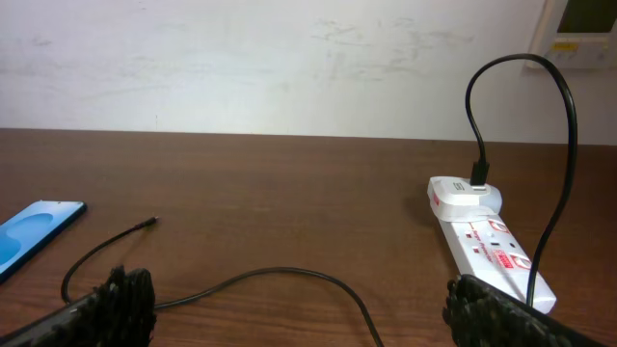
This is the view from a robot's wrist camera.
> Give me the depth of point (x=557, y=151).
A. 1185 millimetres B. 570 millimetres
B
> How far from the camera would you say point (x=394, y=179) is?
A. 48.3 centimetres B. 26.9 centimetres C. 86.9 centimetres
A
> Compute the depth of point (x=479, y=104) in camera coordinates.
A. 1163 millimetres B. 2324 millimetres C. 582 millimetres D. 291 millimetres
C
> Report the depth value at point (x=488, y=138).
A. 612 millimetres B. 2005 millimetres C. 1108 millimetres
A
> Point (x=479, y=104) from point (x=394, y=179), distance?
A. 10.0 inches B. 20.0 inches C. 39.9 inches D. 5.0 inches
A
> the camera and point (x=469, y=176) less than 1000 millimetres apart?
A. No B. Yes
B
